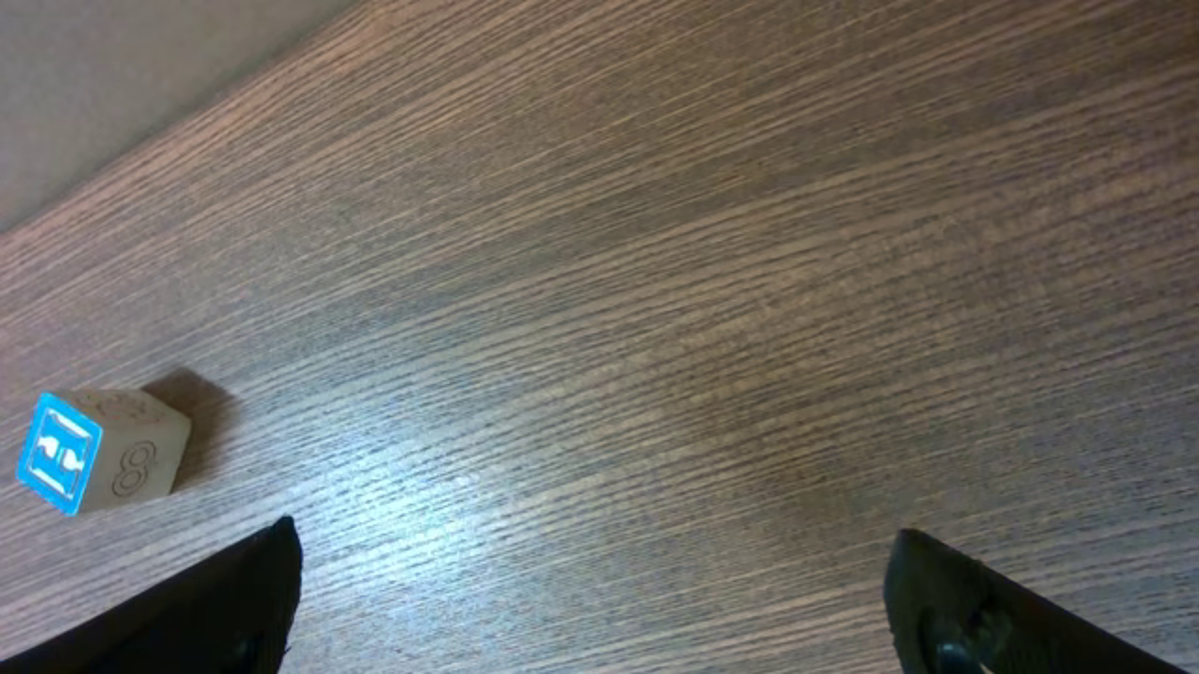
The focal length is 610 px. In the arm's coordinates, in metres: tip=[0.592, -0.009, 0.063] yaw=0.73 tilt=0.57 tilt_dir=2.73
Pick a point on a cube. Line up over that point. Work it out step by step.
Cube: pixel (105, 440)
Spot straight below the gripper: (662, 488)
Error right in the image ≈ -0.161 m
Error up in the image ≈ 0.010 m
Image right, in the arm's axes = (cos(yaw), sin(yaw)) = (cos(0.73), sin(0.73)) = (0.745, 0.667)
Image up, in the arm's axes = (-sin(yaw), cos(yaw)) = (-0.667, 0.745)
Move = error right × image right + error up × image up = -0.161 × (0.745, 0.667) + 0.010 × (-0.667, 0.745) = (-0.127, -0.100) m
Goal = tip + move = (0.592, -0.009) + (-0.127, -0.100) = (0.465, -0.109) m
Length of the move = √((-0.127)² + (-0.100)²) = 0.162 m
Already lined up (within 0.02 m)? 0.162 ≥ 0.02, so no
